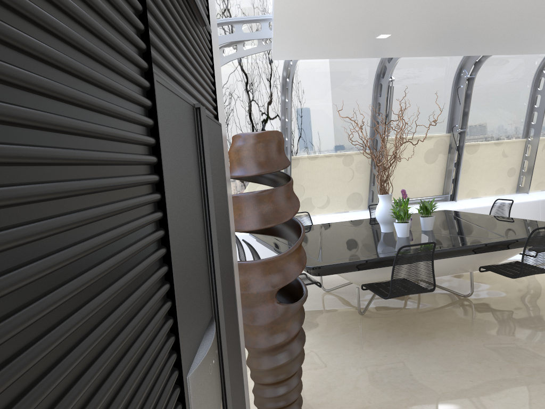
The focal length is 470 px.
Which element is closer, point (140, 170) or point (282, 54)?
point (140, 170)

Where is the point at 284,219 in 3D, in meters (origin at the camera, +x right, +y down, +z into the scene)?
(0.07, 0.09, 2.69)

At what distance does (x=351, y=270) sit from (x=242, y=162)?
5.92 ft

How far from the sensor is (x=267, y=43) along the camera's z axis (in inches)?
228

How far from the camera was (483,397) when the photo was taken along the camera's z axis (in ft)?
10.2

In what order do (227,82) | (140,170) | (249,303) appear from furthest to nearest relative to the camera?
(227,82)
(249,303)
(140,170)

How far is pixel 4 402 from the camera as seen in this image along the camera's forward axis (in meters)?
0.33

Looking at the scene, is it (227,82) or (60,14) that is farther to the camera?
(227,82)

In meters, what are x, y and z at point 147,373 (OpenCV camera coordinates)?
(-0.18, 0.24, 0.66)

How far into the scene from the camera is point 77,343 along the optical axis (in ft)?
1.46

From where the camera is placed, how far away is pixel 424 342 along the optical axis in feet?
13.4

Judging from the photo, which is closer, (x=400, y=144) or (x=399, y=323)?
(x=399, y=323)

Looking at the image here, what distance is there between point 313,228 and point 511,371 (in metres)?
3.15

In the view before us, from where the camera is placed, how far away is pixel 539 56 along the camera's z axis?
7949mm

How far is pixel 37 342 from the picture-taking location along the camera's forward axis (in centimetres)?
37

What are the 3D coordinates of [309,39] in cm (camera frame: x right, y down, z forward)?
(39, -173, 493)

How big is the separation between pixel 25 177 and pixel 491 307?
5209 millimetres

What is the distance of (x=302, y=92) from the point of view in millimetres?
7253

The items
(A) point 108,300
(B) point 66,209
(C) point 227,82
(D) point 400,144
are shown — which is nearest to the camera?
(B) point 66,209

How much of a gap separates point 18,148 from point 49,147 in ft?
0.19

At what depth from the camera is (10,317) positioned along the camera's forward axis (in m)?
0.33

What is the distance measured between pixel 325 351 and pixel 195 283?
327 centimetres

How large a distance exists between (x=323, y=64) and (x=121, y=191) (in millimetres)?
6815
